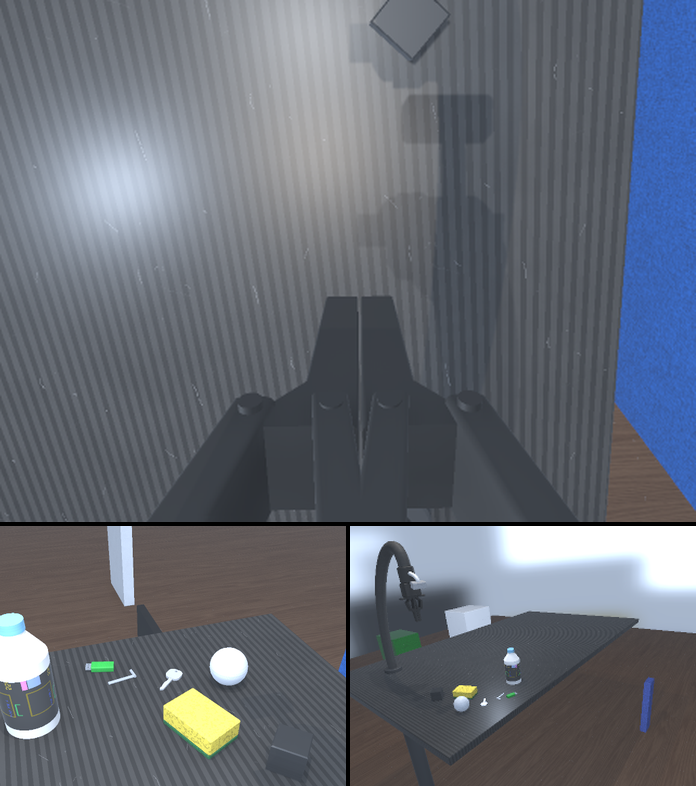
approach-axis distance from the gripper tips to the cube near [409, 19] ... 27.1 centimetres
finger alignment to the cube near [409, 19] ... 3.7 centimetres to the right, 9.8 centimetres up
